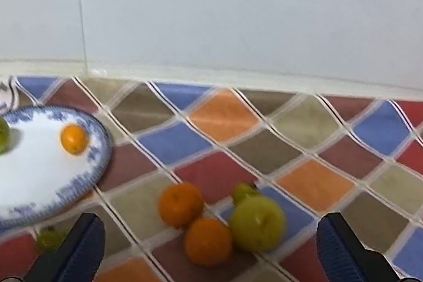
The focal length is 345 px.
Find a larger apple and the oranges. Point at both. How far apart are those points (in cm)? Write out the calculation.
Larger apple: pixel (257, 221), depth ≈ 25.8 cm
Oranges: pixel (206, 241), depth ≈ 25.2 cm
Offset in the image plane ≈ 4.2 cm
Depth offset = 25.8 − 25.2 = 0.6 cm
Straight-line distance = √(offset in the image plane² + depth offset²) = √(4.2² + 0.6²) = 4.2 cm
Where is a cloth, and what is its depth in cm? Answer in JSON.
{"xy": [389, 179], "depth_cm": 36.1}
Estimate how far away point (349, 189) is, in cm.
34.9
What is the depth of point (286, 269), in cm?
26.4
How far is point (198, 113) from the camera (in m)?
0.443
